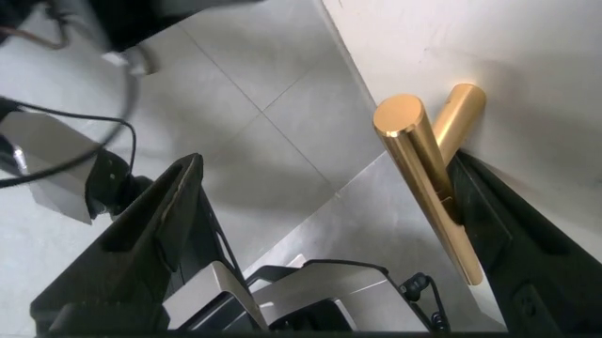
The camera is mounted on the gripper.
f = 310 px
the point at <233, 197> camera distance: 758 mm.
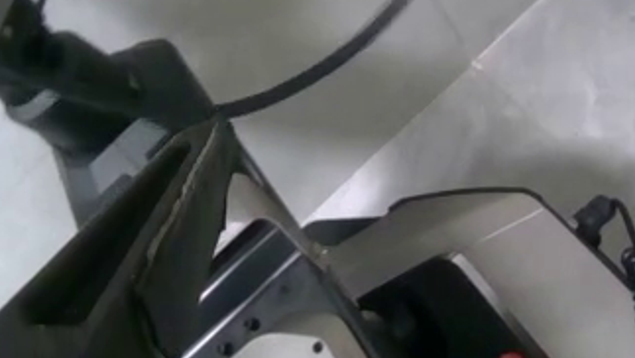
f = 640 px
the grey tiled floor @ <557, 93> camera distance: 828 mm.
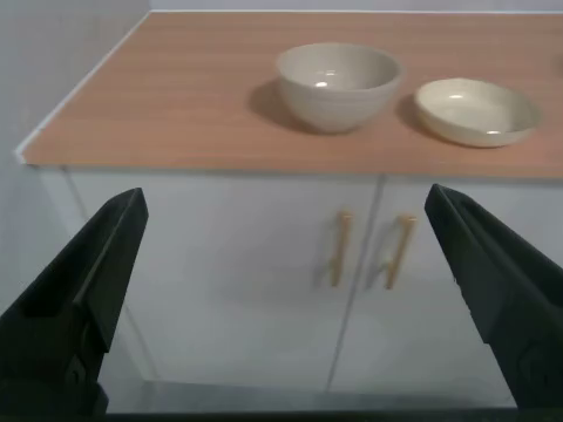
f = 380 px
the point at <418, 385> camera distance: 802 mm.
